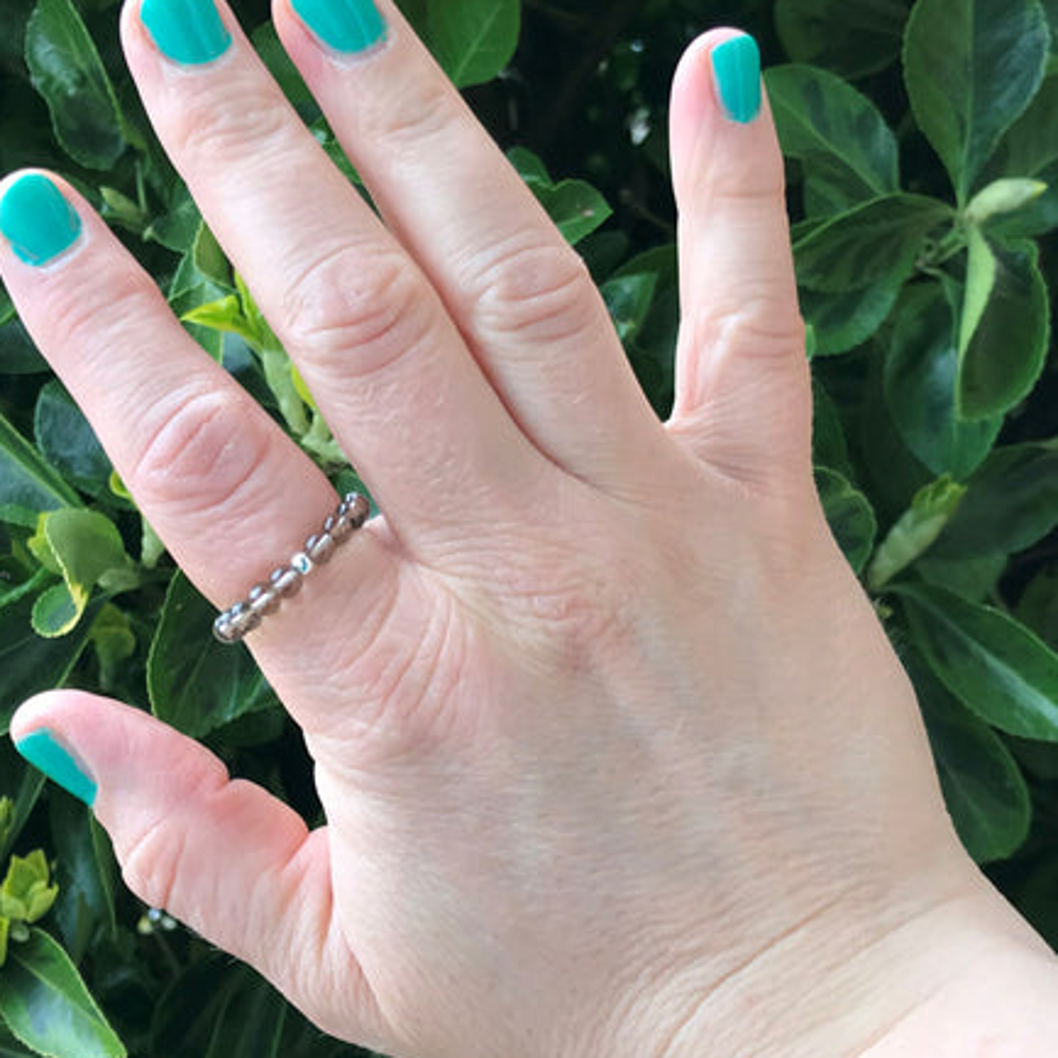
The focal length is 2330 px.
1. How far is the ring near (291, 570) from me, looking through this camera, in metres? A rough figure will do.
0.26
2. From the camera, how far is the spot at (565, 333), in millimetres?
267
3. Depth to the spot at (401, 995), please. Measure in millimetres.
276
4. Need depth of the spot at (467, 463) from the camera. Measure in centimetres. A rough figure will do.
26
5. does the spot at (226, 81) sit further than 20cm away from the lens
yes
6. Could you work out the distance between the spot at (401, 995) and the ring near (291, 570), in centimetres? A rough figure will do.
5
